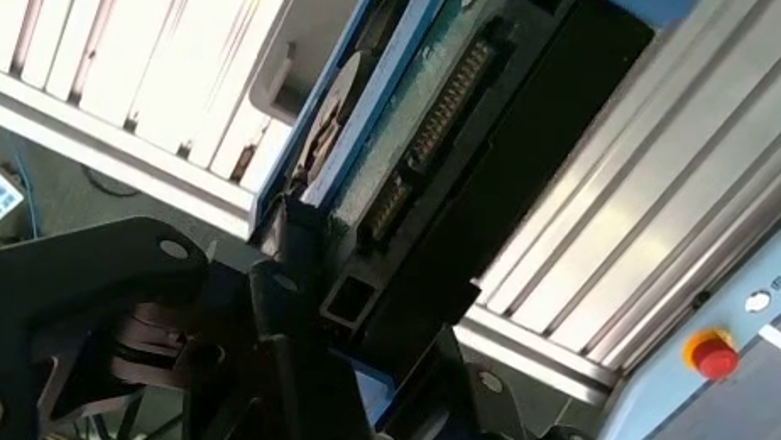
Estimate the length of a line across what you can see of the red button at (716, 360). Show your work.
Physical size ≈ 3.0 cm
Edges: (699, 343), (729, 373)
Size in pixels = √((729 − 699)² + (373 − 343)²) = 42 px
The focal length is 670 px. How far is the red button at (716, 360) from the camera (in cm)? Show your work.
Distance = focal length × physical size / size in pixels = 670 × 3.0 / 42 = 47.9 cm
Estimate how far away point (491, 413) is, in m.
0.115
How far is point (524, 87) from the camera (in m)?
0.104
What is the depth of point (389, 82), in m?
0.145
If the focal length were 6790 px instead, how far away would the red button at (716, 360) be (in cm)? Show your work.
Distance = focal length × physical size / size in pixels = 6790 × 3.0 / 42 = 485.0 cm
